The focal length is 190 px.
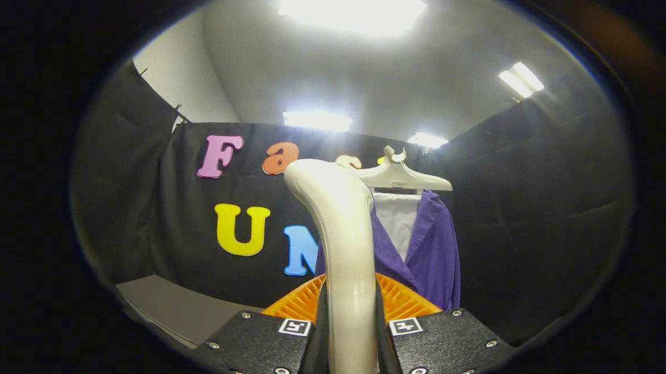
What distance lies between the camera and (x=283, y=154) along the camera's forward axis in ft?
3.497

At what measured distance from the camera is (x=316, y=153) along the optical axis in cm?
111.9

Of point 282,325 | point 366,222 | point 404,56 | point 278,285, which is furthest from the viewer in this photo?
point 404,56

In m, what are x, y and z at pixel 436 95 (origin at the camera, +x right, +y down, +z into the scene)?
(1.411, -1.505, 2.045)

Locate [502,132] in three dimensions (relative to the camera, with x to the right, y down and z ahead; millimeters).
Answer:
(804, -317, 588)

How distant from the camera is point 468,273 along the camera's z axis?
65.0 centimetres

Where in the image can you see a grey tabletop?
(174, 308)

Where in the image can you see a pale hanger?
[399,177]

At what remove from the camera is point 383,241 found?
1.271ft

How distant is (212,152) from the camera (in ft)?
3.078

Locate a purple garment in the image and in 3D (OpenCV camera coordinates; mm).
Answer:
[431, 248], at (238, 174, 390)

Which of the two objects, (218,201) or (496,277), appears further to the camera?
(218,201)

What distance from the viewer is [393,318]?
7.0 cm

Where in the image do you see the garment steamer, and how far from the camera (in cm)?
[345,254], 11.0 cm

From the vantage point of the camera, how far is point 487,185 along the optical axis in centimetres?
68.1

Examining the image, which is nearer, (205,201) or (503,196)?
(503,196)

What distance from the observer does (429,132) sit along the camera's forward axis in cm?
307.7

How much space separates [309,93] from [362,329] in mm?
2689

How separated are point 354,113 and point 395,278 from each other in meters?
2.862

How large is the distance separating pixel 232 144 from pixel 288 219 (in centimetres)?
61.7

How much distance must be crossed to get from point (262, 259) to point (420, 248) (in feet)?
2.498
